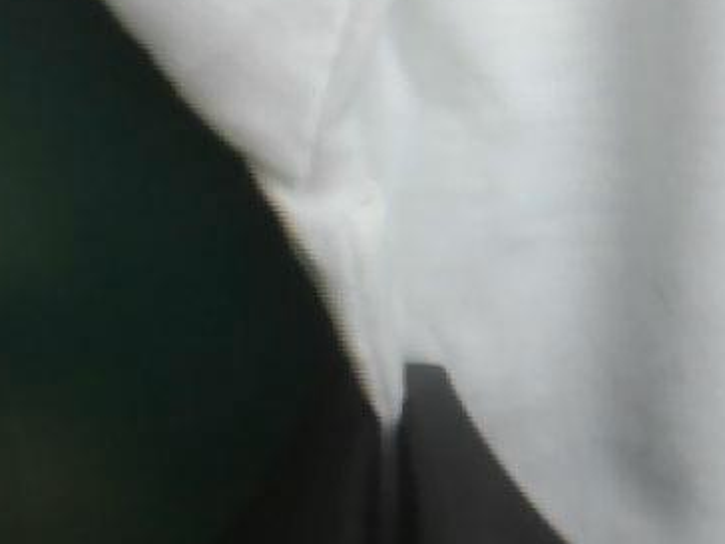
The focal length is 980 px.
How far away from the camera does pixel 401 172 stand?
0.121m

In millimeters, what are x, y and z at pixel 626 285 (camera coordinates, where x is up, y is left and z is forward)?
(-2, -34, 126)

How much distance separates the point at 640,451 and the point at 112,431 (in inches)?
2.63

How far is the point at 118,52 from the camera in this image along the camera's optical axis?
0.374ft

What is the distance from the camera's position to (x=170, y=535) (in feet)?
0.416

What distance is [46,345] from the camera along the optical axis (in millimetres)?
121

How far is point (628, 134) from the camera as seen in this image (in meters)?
0.123

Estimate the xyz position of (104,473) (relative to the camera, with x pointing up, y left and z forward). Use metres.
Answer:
(-0.024, 0.031, 0.125)

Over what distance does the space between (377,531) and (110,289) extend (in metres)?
0.044

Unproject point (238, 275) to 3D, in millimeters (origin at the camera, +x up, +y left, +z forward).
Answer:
(0, 15, 120)

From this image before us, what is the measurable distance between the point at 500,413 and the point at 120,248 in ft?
0.169

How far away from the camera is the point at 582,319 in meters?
0.126

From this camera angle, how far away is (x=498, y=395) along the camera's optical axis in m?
0.126

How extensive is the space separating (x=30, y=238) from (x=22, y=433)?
24mm

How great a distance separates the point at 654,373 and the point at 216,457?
56 mm

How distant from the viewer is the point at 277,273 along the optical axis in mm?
120

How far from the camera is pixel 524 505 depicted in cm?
8.7
